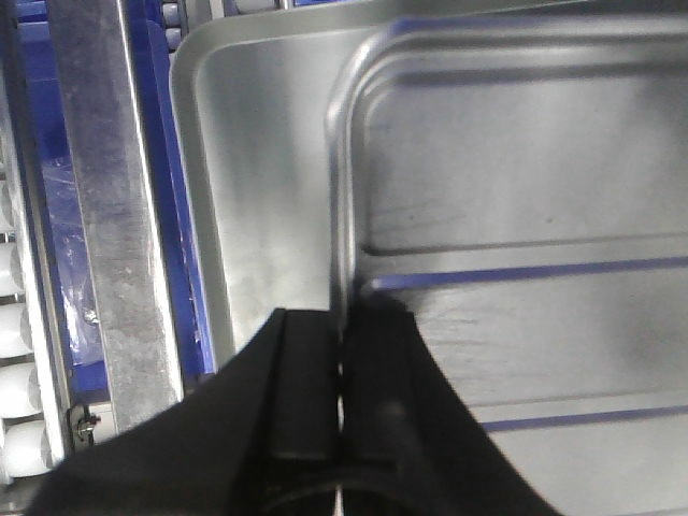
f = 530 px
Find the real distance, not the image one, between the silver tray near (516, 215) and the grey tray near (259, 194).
Looks like 154 mm.

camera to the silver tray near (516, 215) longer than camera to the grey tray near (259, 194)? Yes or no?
no

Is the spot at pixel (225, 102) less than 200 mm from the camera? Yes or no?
no

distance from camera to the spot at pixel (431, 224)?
Its depth is about 135 mm.

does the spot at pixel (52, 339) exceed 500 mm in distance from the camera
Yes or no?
no

